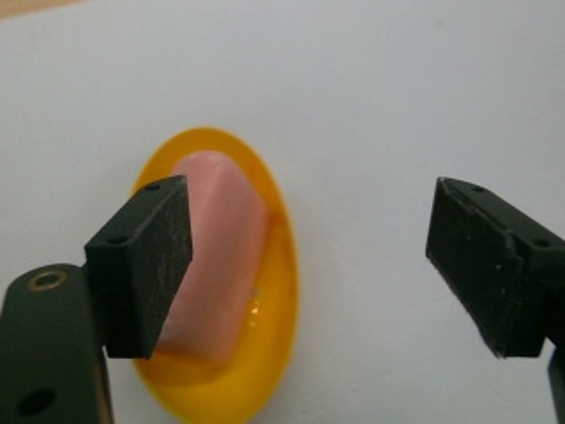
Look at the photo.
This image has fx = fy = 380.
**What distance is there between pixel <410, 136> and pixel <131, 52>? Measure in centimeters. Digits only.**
20.7

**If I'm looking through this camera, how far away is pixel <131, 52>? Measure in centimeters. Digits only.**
27.6

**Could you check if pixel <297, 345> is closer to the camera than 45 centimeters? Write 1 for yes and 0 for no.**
1

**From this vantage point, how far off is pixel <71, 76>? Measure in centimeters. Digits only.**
26.2

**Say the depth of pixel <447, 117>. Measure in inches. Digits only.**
10.6

